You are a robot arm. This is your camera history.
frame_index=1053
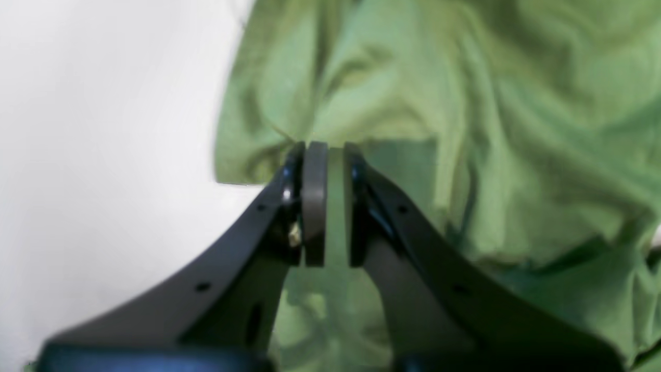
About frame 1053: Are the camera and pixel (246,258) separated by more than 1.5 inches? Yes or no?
Yes.

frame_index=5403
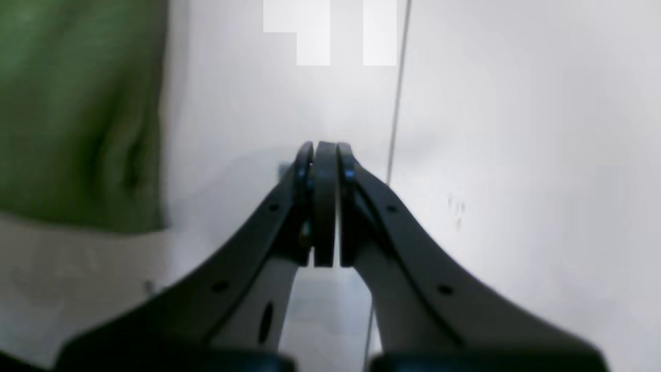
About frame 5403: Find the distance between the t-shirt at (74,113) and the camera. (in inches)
4.6 inches.

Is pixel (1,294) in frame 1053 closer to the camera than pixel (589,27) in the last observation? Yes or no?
No.

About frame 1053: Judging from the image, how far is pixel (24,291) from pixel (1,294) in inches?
0.9 inches.

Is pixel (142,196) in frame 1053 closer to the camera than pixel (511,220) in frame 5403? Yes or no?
No.

